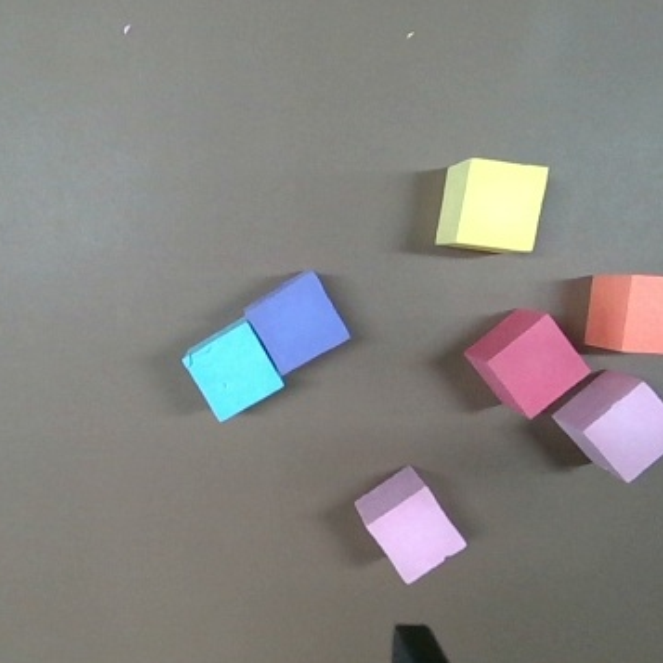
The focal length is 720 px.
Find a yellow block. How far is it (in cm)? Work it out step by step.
Location: (491, 207)
Endpoints: (445, 199), (539, 212)
Size in pixels = sqrt((539 - 445)**2 + (212 - 199)**2) = 95 px
True size ~ 7.0 cm
Distance from the camera = focal length * true size / size in pixels = 720 * 7.0 / 95 = 53.1 cm
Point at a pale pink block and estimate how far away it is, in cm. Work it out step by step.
Location: (619, 420)
Endpoints: (587, 453), (656, 393)
Size in pixels = sqrt((656 - 587)**2 + (453 - 393)**2) = 91 px
True size ~ 6.9 cm
Distance from the camera = focal length * true size / size in pixels = 720 * 6.9 / 91 = 54.6 cm
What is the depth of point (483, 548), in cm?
64.9
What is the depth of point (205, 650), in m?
0.671
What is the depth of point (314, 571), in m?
0.655
